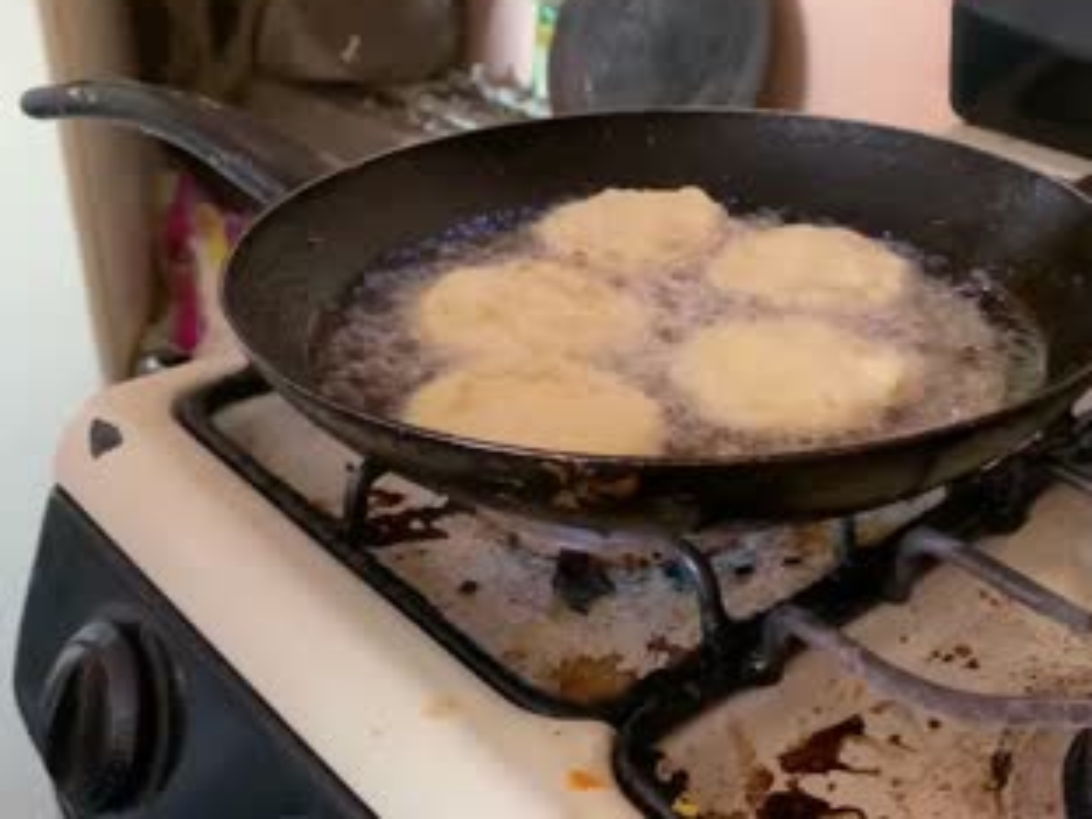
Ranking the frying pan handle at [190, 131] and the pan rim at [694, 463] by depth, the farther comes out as the frying pan handle.
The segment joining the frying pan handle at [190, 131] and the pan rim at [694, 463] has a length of 28 cm.
